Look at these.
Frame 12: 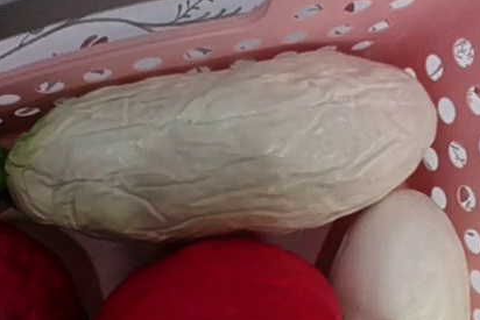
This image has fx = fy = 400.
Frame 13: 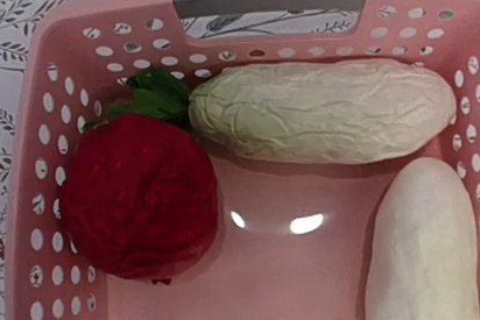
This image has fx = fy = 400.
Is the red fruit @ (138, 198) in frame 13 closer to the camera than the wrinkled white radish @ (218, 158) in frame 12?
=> No
